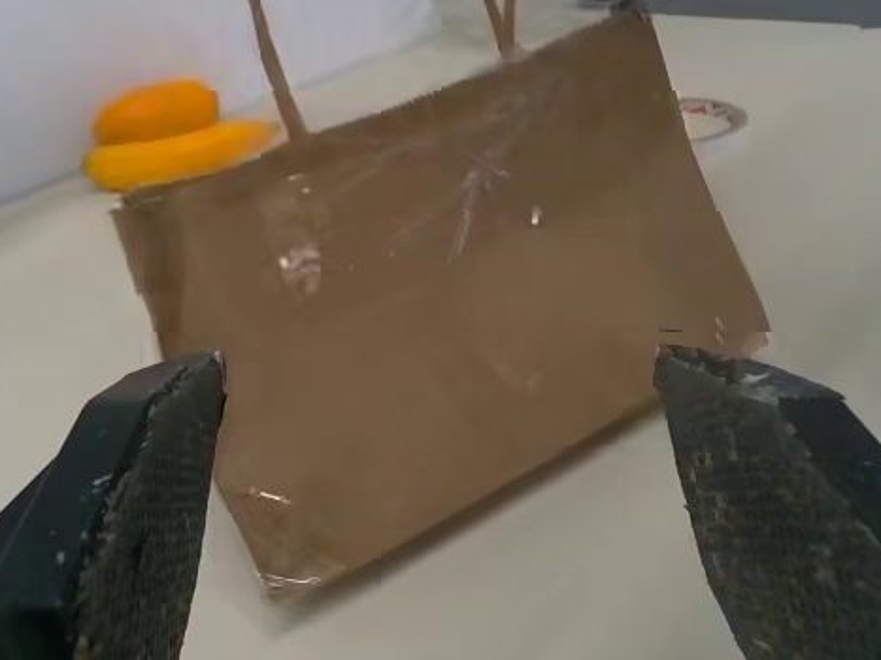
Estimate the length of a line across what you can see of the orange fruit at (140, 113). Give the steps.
Physical span ~ 11.5 cm
Opposite edges: (93, 124), (218, 97)
Apparent span = sqrt((218 - 93)**2 + (124 - 97)**2) = 128 px
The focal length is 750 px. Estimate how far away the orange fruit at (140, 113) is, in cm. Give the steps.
Depth = focal length * physical span / apparent span = 750 * 11.5 / 128 = 67.4 cm
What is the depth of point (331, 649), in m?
0.22
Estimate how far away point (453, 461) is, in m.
0.25
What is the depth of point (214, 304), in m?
0.24
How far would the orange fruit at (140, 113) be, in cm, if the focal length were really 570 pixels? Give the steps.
Depth = focal length * physical span / apparent span = 570 * 11.5 / 128 = 51.2 cm
